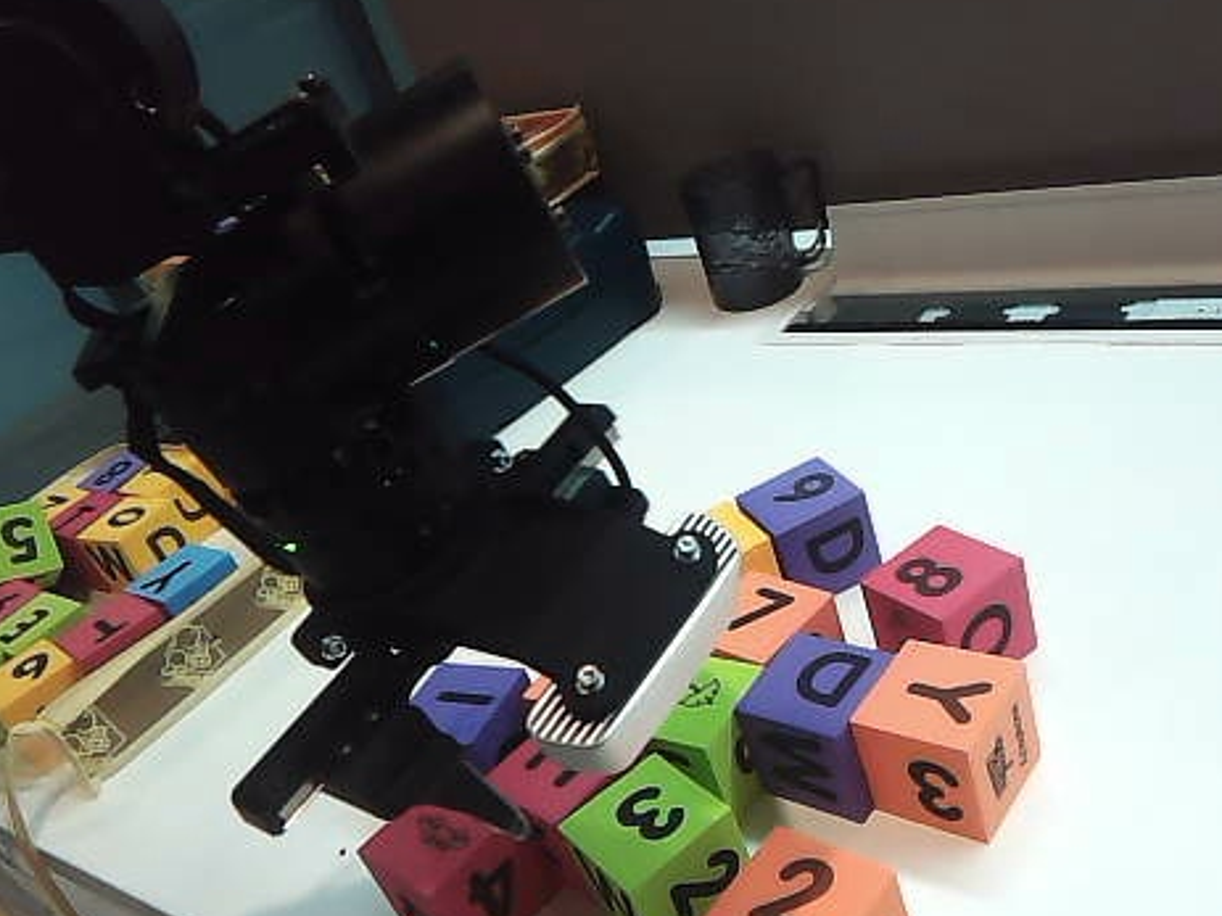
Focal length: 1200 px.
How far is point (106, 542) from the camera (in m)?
0.817
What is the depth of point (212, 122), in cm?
28.9
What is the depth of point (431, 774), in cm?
34.8
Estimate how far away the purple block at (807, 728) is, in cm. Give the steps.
Real size ≈ 6.8 cm
Edge pixels: (799, 800), (819, 637)
Apparent size = √((819 - 799)² + (800 - 637)²) = 164 px
Distance from the camera = focal length · real size / apparent size = 1200 · 6.8 / 164 = 49.8 cm
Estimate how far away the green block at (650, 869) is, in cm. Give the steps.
Real size ≈ 5.7 cm
Edge pixels: (608, 904), (727, 808)
Apparent size = √((727 - 608)² + (904 - 808)²) = 153 px
Distance from the camera = focal length · real size / apparent size = 1200 · 5.7 / 153 = 44.7 cm
